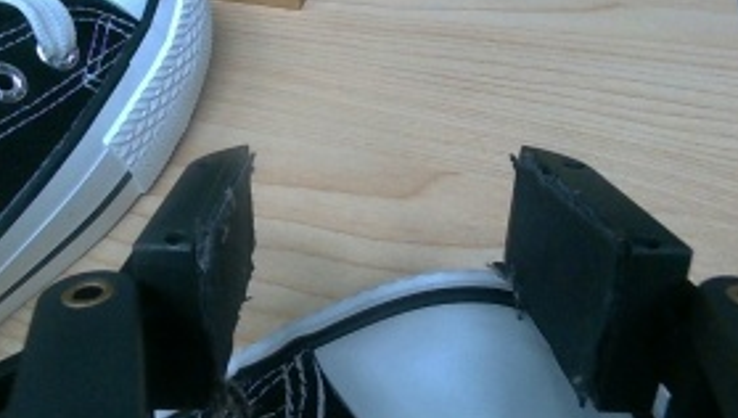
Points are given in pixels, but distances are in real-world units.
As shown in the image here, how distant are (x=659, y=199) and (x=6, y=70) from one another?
0.175 meters

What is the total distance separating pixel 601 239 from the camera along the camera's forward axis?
0.075m

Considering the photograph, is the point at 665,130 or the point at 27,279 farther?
the point at 665,130

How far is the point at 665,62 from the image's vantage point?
203mm

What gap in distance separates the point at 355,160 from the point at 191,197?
0.312 feet

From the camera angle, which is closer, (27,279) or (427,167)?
(27,279)

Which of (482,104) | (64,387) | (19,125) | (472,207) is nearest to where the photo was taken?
(64,387)

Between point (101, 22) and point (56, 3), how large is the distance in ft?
0.039

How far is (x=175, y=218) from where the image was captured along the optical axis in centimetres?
7.8

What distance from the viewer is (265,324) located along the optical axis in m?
0.145

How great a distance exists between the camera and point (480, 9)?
0.219 metres

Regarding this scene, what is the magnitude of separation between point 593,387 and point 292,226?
9.9 centimetres

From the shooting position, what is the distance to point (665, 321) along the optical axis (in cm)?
7.5

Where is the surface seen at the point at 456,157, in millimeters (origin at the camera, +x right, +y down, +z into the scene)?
(26, -16, 177)

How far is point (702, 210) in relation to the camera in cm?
16.7

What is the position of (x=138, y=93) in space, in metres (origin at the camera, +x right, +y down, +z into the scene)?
(-0.062, -0.031, 0.148)

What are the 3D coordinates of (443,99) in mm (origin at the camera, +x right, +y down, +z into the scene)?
(24, -37, 191)

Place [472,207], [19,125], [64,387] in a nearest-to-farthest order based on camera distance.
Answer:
[64,387] < [19,125] < [472,207]

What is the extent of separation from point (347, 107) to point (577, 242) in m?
0.119

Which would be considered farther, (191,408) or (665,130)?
(665,130)

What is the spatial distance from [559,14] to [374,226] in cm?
11.8

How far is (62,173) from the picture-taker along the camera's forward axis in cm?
13.3

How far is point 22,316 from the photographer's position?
0.144m
